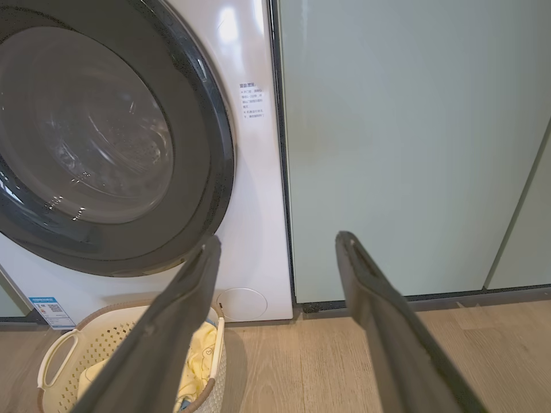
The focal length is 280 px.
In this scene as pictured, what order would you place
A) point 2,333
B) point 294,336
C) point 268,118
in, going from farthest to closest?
point 2,333 > point 294,336 > point 268,118

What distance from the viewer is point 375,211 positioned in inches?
19.73

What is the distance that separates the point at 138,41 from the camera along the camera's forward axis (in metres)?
0.35

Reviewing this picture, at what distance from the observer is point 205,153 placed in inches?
16.03

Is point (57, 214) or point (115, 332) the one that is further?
point (115, 332)

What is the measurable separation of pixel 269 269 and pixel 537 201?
51.6cm

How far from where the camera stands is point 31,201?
1.584 ft

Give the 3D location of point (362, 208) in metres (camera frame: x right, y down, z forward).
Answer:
(0.154, 0.004, 0.498)

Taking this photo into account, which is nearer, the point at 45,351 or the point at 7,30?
the point at 7,30

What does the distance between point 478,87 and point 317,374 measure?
586mm

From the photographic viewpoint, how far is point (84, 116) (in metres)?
0.43

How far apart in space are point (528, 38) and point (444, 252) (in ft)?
1.24

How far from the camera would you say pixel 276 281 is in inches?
23.20

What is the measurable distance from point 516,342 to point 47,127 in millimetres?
1000

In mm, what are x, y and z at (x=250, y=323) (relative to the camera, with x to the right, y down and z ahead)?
(-61, 285, 687)

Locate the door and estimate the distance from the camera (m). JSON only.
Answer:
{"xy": [199, 144], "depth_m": 0.403}

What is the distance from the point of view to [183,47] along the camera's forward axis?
1.124 feet

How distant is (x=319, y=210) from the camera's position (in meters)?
0.50
